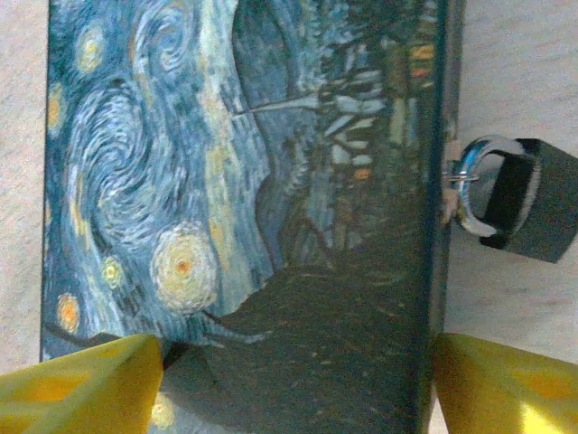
Check whether the distance from the camera to the dark-blue painted tin near [271, 199] is below 20 centimetres. Reply YES or NO.
Answer:
YES.
What's the range from the camera to the surface at [28, 23]? Roughly is fine. Write numbers in words.
Answer:
Twenty-seven centimetres.
How far is the surface at [86, 419] from me, looking through this camera? Roughly is fine. Write numbers in words.
Answer:
Six centimetres.
In terms of distance from the camera, does the surface at [439, 23] exceed the surface at [470, 327]? Reply YES or NO.
Answer:
NO.
How far off is the surface at [123, 121] from whoever took this picture? Roughly is fine. Write numbers in words.
Answer:
Ten centimetres.
